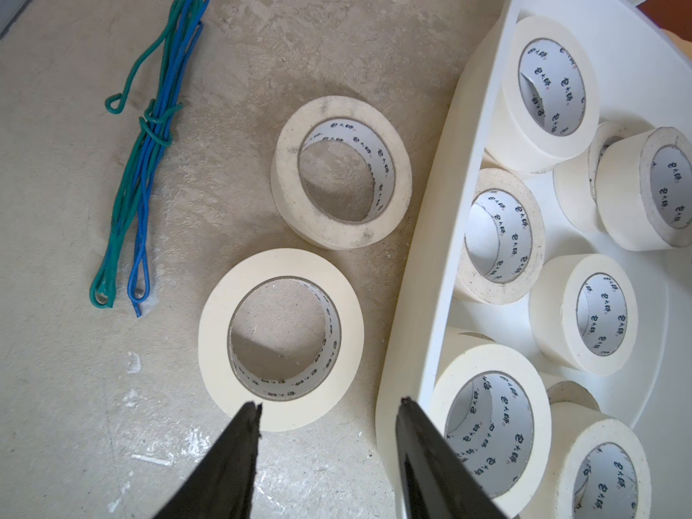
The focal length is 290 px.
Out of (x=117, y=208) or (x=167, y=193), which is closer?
(x=117, y=208)

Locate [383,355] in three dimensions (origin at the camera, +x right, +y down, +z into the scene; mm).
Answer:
(33, 81, 267)

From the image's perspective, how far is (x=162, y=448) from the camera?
0.20 metres

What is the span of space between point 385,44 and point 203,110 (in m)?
0.19

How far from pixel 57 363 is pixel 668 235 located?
52.6 centimetres

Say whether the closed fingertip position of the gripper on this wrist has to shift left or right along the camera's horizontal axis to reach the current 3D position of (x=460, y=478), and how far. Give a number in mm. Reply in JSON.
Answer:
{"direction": "right", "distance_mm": 29}

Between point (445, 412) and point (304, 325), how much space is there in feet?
0.39

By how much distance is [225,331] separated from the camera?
189 mm

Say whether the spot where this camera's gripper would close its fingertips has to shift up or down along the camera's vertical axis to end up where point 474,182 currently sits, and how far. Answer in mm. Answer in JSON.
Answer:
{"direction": "up", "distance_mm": 96}

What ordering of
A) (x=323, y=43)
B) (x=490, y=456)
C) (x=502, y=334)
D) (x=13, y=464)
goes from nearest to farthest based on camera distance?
(x=13, y=464), (x=490, y=456), (x=323, y=43), (x=502, y=334)

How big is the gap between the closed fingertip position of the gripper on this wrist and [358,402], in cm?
17.5

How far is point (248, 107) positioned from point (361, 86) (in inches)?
4.27

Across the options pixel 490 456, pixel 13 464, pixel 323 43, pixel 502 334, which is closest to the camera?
pixel 13 464

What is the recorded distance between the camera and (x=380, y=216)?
0.23 m

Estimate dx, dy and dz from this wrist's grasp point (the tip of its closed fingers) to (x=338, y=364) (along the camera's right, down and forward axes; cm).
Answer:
(-0.2, 2.3, 11.9)

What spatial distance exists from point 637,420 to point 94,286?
51.6 centimetres

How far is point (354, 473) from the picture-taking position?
0.25m

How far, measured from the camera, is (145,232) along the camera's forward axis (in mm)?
194

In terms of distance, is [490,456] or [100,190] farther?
[490,456]

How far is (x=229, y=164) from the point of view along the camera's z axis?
0.752 feet

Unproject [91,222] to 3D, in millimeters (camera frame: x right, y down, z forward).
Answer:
(-178, -25, 195)

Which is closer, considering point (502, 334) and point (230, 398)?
point (230, 398)

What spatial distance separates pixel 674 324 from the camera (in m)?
0.33

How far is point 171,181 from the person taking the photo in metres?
0.21

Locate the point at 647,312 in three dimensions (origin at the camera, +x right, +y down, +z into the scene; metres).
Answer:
(0.343, 0.057, 0.348)

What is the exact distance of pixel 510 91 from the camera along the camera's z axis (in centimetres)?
23.4

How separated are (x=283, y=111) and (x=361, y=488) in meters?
0.31
